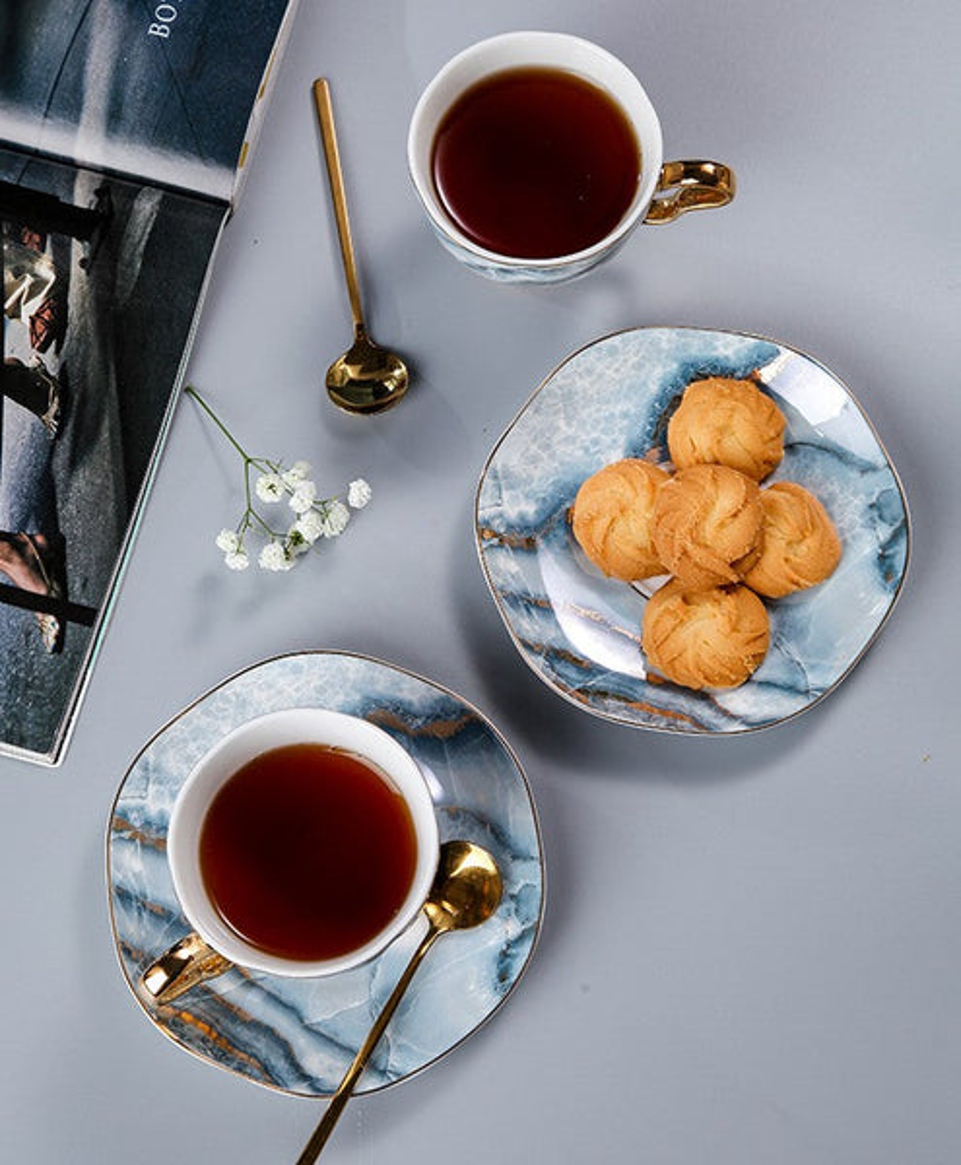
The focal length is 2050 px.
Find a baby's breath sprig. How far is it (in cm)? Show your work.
Position in the image: (274, 492)
Opposite edges: (185, 391), (336, 536)
Span in the image = √((336 − 185)² + (536 − 391)²) = 209 px
Physical span ≈ 7.4 cm
Distance from the camera = focal length × physical span ÷ span in the image = 2050 × 7.4 ÷ 209 = 72.6 cm
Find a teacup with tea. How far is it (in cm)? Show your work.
Position in the image: (544, 160)
Opposite edges: (408, 136), (730, 191)
Span in the image = √((730 − 408)² + (191 − 136)²) = 327 px
Physical span ≈ 11.0 cm
Distance from the camera = focal length × physical span ÷ span in the image = 2050 × 11.0 ÷ 327 = 69.0 cm
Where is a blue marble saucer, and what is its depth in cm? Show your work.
Position in the image: (348, 1000)
Opposite edges: (235, 1070), (441, 690)
Span in the image = √((441 − 235)² + (1070 − 690)²) = 432 px
Physical span ≈ 14.6 cm
Distance from the camera = focal length × physical span ÷ span in the image = 2050 × 14.6 ÷ 432 = 69.3 cm
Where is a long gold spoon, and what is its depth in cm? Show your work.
Position in the image: (365, 358)
Opposite edges: (319, 78), (373, 412)
Span in the image = √((373 − 319)² + (412 − 78)²) = 338 px
Physical span ≈ 12.0 cm
Distance from the camera = focal length × physical span ÷ span in the image = 2050 × 12.0 ÷ 338 = 72.8 cm
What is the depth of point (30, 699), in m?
0.720
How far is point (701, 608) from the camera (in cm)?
68.2
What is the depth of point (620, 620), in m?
0.708
